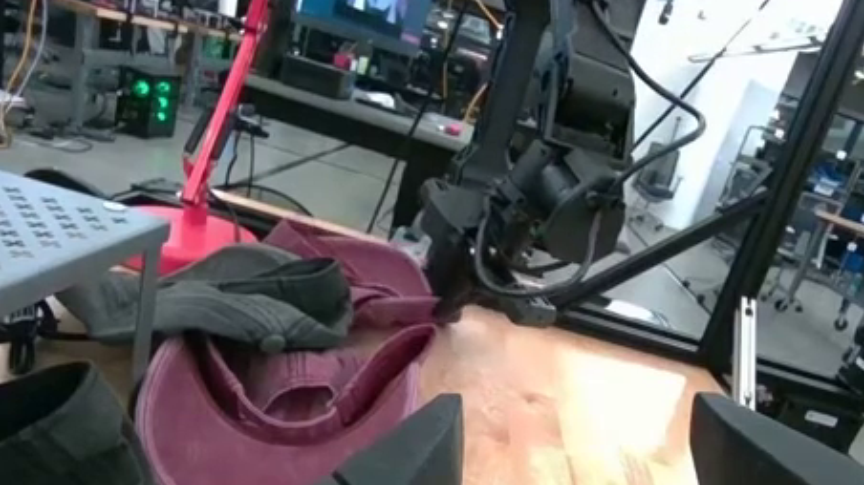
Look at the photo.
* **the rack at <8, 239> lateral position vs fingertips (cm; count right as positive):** -20.0
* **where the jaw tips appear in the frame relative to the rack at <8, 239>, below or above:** below
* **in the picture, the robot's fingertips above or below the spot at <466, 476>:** above
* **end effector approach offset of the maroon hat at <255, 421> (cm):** 20.1
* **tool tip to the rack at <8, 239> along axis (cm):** 12.6
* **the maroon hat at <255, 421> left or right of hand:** left
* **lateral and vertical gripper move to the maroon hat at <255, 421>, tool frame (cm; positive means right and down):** (-15.5, 12.0)
